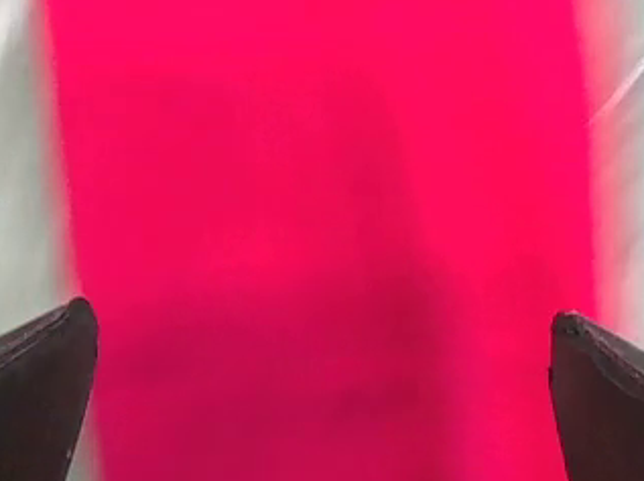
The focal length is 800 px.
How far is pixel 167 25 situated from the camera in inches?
9.71

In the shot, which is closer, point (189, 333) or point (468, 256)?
point (189, 333)

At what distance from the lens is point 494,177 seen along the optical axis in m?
0.283

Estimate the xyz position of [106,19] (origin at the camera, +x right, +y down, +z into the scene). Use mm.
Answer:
(-65, -67, 242)

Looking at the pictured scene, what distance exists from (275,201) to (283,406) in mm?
64

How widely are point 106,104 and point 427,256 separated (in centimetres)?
11.5

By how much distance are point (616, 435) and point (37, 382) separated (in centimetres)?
8.7

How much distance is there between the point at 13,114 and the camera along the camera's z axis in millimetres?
232

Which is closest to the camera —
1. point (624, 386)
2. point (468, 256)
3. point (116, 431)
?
point (624, 386)

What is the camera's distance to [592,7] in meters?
0.311

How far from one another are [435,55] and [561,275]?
0.305 feet

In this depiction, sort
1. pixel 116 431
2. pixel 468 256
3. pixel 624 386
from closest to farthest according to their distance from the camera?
1. pixel 624 386
2. pixel 116 431
3. pixel 468 256

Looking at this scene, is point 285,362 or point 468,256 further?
point 468,256

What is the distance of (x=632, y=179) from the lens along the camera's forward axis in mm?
314

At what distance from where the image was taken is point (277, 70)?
0.843 feet

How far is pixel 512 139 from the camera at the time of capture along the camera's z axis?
0.944 feet

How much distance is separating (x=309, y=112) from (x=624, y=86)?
5.49 inches

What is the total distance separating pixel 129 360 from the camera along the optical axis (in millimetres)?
233

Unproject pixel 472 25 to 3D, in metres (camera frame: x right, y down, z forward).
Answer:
(0.055, -0.078, 0.286)

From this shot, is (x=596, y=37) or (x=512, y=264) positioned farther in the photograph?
(x=596, y=37)

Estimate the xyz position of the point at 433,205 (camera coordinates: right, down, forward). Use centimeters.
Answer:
(3.9, -1.2, 27.2)

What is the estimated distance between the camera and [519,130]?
0.950ft

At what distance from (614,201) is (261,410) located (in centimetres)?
16.4
